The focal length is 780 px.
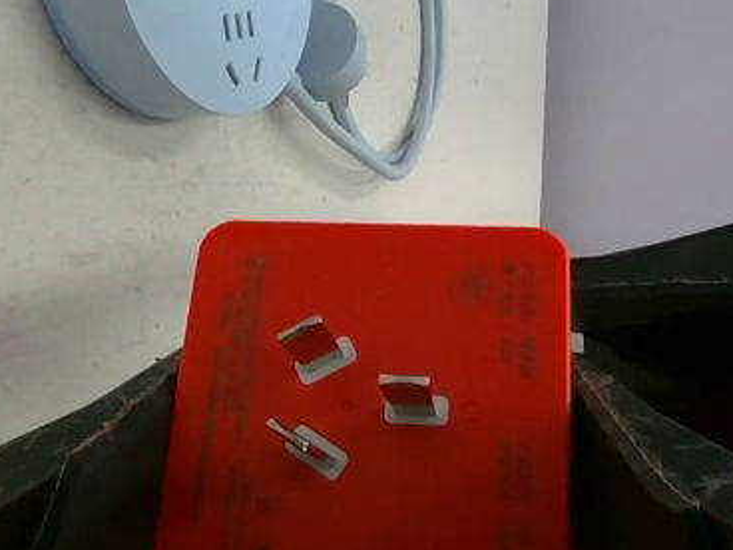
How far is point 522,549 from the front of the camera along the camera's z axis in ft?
0.350

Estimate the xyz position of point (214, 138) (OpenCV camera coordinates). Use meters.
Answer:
(-0.055, -0.049, 0.288)

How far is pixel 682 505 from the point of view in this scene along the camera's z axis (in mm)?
73

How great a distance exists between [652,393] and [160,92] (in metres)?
0.160

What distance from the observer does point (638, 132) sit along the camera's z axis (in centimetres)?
71.8

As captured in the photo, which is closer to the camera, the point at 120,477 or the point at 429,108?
the point at 120,477

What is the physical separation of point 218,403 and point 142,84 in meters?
0.137

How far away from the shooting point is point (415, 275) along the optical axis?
12.2cm

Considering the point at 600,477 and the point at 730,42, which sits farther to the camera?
the point at 730,42

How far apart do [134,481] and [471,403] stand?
0.048m

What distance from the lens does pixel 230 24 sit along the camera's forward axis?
0.798 feet

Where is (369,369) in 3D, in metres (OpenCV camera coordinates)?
(0.001, 0.014, 0.117)

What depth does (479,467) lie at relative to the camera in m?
0.111

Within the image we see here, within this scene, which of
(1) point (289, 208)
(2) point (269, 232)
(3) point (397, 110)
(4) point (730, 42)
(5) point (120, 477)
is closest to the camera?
(5) point (120, 477)

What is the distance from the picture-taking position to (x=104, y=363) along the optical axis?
0.248m

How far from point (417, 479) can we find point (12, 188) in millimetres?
153

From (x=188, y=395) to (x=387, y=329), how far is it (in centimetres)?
3.2

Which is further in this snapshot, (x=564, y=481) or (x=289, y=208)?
(x=289, y=208)

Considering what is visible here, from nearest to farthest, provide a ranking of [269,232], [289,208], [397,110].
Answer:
[269,232] < [289,208] < [397,110]

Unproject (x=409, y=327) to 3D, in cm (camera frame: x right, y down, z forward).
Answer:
(0.7, 0.8, 11.9)

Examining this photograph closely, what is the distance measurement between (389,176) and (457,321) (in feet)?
0.878

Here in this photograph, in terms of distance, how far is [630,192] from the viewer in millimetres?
729

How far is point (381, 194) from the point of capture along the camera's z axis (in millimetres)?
417
